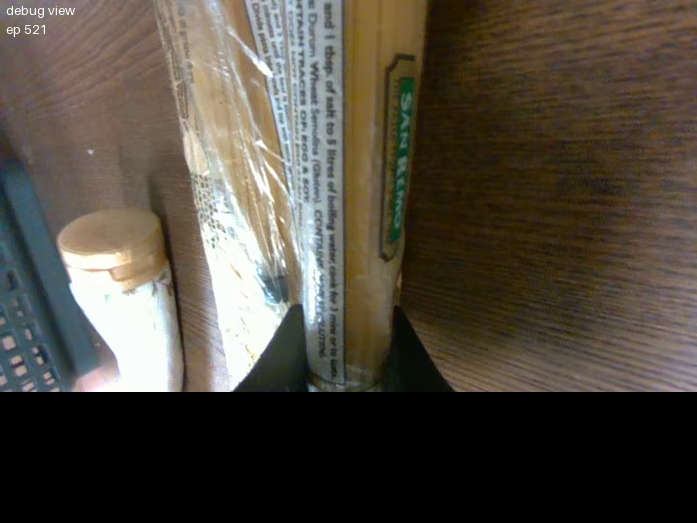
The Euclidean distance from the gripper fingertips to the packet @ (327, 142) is 58 millimetres.
